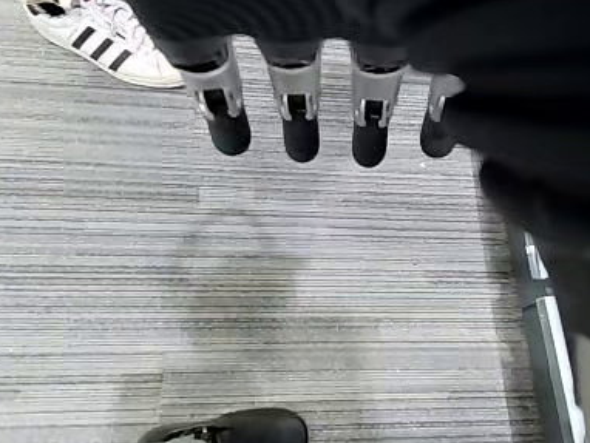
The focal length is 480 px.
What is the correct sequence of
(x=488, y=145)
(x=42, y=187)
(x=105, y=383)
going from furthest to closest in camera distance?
(x=42, y=187), (x=105, y=383), (x=488, y=145)

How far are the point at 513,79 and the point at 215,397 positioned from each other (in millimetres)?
597

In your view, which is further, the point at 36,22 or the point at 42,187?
the point at 36,22

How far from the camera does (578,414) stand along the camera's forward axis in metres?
0.464

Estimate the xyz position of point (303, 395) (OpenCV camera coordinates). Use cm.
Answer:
(1.3, 21.0, 60.0)

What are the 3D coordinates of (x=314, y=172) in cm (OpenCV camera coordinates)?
(2.9, -7.2, 69.7)

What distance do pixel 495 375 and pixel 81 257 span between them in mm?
547

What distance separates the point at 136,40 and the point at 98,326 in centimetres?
41.2

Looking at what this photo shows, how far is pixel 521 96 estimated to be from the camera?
0.207 feet

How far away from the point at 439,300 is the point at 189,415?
338 millimetres

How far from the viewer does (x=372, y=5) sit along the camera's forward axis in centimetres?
6.4

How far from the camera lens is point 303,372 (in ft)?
1.998

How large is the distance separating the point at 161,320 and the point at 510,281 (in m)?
0.466

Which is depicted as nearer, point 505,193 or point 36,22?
point 505,193

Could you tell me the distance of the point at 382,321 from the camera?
631 millimetres

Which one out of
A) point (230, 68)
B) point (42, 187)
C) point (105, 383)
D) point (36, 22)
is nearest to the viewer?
point (230, 68)

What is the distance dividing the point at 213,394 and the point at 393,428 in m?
0.218

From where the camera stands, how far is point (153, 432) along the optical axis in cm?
58.2

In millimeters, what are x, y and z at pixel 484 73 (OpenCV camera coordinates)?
(26, -20, 62)

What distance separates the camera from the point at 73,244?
2.155 feet

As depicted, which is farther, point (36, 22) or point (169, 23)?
point (36, 22)

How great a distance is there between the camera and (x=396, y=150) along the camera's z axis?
0.714 meters

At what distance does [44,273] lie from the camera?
2.115 feet
